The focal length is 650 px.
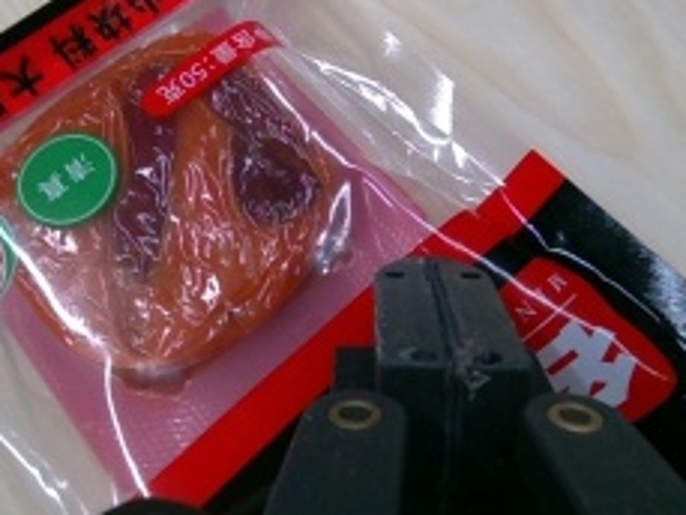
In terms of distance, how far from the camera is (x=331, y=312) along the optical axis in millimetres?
100

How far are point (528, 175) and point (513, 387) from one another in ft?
0.154

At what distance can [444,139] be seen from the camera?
0.436ft

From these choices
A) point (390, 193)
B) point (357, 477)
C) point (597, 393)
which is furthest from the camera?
point (390, 193)

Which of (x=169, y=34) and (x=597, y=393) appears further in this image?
(x=169, y=34)

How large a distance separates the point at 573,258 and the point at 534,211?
1.1 centimetres

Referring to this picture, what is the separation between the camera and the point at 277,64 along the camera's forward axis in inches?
4.80

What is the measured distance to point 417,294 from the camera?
0.090 metres

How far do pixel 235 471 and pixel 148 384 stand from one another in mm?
18

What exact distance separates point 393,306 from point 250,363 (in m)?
0.024

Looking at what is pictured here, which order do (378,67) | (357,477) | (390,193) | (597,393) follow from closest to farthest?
(357,477), (597,393), (390,193), (378,67)

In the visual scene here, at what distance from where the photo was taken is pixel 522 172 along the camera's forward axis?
11.0 cm

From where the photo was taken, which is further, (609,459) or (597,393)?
(597,393)

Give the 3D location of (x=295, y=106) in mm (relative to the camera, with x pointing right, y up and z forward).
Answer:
(-8, 27, 117)

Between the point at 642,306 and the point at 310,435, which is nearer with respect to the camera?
the point at 310,435

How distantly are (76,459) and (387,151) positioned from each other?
0.072 m

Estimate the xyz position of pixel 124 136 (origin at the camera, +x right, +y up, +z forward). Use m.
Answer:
(-0.035, 0.020, 0.106)

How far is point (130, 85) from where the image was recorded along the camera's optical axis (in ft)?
0.364

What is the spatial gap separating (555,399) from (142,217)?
6.5cm

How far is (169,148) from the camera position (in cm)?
10.6

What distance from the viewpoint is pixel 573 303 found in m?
0.094

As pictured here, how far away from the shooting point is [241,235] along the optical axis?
10.0 centimetres

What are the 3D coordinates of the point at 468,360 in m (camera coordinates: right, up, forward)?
(0.015, -0.012, 0.075)
